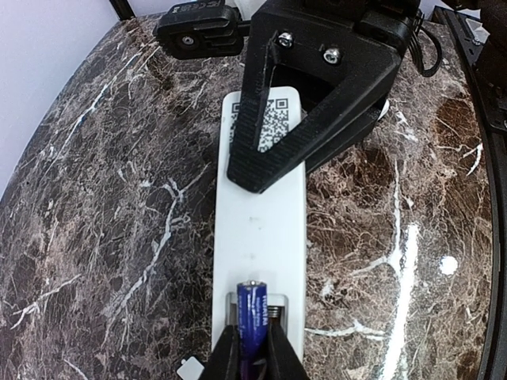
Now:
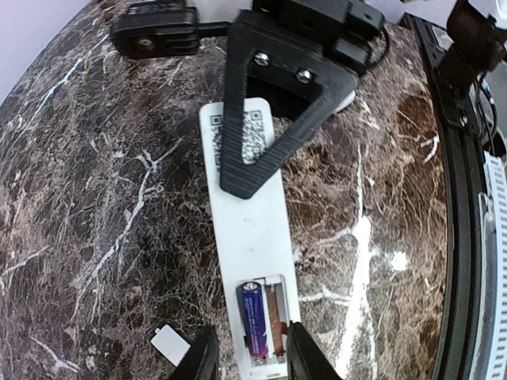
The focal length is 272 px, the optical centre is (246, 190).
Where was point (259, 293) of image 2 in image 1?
moved
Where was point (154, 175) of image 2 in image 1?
[181, 204]
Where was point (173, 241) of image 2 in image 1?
[200, 274]
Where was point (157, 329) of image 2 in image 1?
[183, 360]
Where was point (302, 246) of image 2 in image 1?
[333, 278]
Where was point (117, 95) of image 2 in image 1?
[143, 121]
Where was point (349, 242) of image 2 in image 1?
[385, 272]
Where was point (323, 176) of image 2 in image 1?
[357, 199]
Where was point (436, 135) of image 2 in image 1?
[480, 143]
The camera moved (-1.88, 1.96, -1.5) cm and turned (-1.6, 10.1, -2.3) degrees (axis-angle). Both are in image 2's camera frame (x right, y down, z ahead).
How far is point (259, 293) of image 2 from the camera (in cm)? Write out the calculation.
Match in image 1: it moved, so can't triangulate
Estimated depth ~ 12.1 cm
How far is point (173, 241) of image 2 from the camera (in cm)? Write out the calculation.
Match in image 1: (200, 274)
Lens distortion: small
Corrected for the turn = (200, 274) rotated by (1.6, -10.1, 2.3) degrees = (146, 267)
Disparity in x = 146 - 173 = -27 px
Pixels from centre = 146 - 246 = -100 px
Depth = (focal length * move right - pixels from centre * move ahead) / disparity = (272 * (-1.88) - (-100) * (-1.5)) / (-27) = (-511.36 - 150) / (-27) = -661.36 / (-27) = 24.5 cm
